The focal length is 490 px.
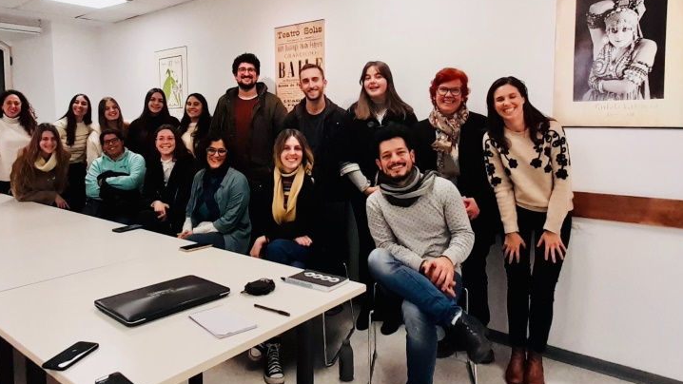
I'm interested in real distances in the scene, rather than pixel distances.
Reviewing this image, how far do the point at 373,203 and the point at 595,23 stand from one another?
143 centimetres

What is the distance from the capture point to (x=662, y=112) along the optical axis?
2.29 m

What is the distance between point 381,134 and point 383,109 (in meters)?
0.70

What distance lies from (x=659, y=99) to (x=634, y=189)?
0.44 metres

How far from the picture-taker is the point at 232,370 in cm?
247

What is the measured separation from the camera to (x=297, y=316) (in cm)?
138

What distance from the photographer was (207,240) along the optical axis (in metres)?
2.81

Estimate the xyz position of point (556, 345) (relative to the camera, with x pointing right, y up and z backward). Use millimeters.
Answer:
(1170, -838, -2697)

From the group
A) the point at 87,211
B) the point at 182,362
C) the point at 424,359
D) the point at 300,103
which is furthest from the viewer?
the point at 87,211

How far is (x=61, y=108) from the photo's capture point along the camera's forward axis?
5.34 m

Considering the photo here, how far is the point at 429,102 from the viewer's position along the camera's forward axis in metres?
3.06

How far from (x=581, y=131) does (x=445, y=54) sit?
90cm

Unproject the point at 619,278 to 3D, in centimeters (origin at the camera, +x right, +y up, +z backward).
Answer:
(139, -44, -248)

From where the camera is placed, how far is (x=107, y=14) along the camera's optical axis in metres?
4.90

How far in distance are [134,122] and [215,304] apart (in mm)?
3195

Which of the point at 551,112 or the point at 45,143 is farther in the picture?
the point at 45,143

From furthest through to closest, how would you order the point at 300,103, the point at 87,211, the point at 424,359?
the point at 87,211, the point at 300,103, the point at 424,359

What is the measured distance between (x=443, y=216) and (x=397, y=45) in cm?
141

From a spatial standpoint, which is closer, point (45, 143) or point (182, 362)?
point (182, 362)

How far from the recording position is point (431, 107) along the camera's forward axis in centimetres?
306

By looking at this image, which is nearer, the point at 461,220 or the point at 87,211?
the point at 461,220

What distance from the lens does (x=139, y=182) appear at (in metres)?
3.61

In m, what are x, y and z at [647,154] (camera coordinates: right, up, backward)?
(1.46, 0.18, -2.36)
